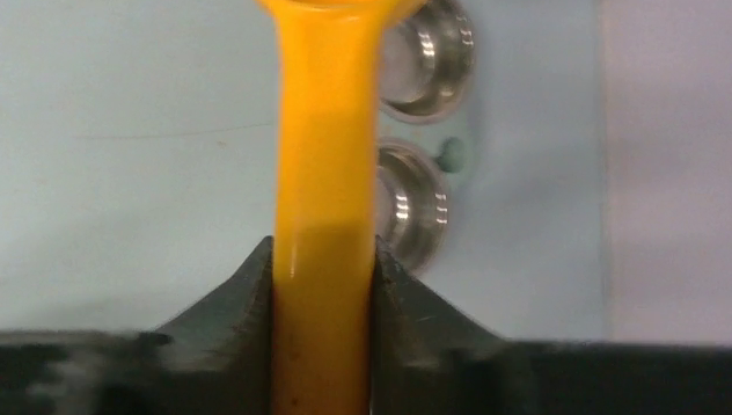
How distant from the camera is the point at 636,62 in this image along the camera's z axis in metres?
0.630

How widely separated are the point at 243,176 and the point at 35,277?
0.173 metres

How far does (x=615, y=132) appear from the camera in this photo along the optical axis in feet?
2.180

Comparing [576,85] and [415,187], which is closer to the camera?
[415,187]

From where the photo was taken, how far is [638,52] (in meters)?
0.625

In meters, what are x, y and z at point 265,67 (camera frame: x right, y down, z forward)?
(-0.086, -0.120, 0.418)

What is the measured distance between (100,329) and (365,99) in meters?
0.346

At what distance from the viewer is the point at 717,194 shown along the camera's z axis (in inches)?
22.85

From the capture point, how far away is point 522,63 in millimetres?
579

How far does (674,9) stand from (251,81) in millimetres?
496

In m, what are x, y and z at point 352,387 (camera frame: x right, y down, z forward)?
(-0.003, 0.037, 0.104)

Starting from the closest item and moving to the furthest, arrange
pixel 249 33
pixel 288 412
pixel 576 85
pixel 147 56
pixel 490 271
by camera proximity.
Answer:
pixel 288 412
pixel 147 56
pixel 249 33
pixel 490 271
pixel 576 85

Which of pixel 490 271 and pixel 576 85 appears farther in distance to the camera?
pixel 576 85

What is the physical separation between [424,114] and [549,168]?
0.239 metres

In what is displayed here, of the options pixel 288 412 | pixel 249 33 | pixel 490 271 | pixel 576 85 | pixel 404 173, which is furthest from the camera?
pixel 576 85

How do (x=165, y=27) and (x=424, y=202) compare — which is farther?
(x=424, y=202)

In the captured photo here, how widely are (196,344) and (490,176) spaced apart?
0.522 metres

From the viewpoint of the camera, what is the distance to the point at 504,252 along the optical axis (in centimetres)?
58.7

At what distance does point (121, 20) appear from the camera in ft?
1.162

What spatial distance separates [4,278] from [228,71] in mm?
227

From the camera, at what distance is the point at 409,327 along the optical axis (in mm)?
82

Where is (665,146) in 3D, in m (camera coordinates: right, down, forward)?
(0.353, -0.073, 0.617)

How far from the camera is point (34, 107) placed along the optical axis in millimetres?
329
